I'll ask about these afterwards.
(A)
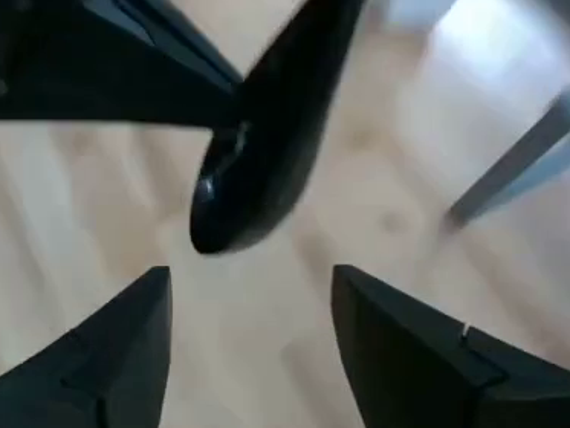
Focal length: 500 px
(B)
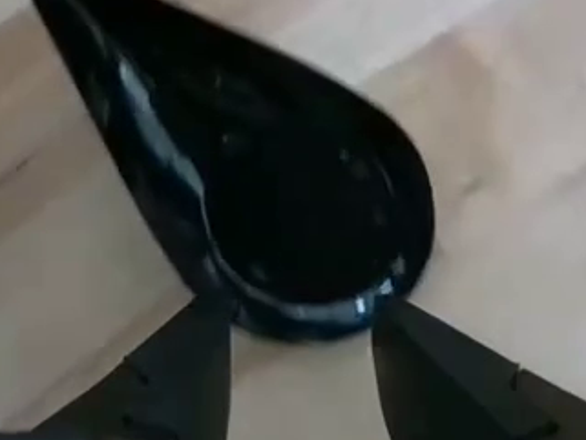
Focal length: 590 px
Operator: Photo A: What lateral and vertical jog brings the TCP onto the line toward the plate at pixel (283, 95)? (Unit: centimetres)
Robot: Right by 0.6 cm; up by 3.8 cm.
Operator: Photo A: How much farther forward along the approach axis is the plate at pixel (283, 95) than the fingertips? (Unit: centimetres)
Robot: 2.8 cm.
